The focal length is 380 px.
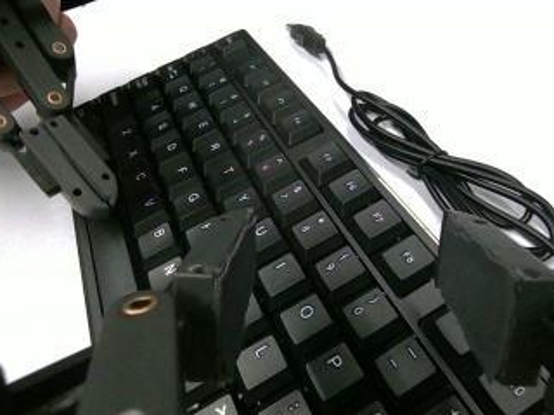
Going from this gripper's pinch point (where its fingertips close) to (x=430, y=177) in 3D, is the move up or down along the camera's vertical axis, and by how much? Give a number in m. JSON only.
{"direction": "up", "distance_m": 0.020}

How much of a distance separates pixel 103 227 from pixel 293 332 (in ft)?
0.337

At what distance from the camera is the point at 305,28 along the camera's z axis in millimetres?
252

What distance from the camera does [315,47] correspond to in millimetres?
240

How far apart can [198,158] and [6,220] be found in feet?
0.385

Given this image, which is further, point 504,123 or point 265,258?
point 504,123

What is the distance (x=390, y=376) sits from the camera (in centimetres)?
10.7

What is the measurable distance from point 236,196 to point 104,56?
0.210 meters

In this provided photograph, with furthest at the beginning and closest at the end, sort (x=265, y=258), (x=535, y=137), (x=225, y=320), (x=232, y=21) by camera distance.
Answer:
(x=232, y=21) > (x=535, y=137) > (x=265, y=258) > (x=225, y=320)

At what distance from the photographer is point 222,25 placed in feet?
0.972

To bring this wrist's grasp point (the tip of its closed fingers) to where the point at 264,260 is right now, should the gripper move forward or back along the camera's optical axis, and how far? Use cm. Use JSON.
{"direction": "forward", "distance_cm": 3.2}

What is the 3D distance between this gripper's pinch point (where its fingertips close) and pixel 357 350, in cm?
4.0

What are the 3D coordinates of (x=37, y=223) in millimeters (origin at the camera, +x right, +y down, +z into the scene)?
(-126, 9, 210)

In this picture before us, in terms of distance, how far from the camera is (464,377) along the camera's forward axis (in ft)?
0.342

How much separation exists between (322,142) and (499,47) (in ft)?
0.443

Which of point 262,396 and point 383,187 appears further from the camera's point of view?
point 383,187

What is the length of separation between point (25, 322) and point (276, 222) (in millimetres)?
120

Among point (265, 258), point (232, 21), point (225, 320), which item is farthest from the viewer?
point (232, 21)

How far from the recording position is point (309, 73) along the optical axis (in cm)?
23.8

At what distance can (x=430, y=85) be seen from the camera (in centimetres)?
20.6

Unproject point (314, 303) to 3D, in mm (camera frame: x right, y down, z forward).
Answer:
(13, 32, 127)

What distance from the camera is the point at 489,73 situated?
202 mm

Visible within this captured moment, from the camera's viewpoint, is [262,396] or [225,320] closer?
[225,320]

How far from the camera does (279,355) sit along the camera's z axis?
0.394 feet

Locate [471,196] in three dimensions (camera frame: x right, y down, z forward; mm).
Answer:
(81, -5, 151)

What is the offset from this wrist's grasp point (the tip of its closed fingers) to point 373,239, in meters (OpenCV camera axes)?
(0.016, 0.005, 0.023)

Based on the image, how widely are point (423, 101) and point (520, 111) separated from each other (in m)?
0.049
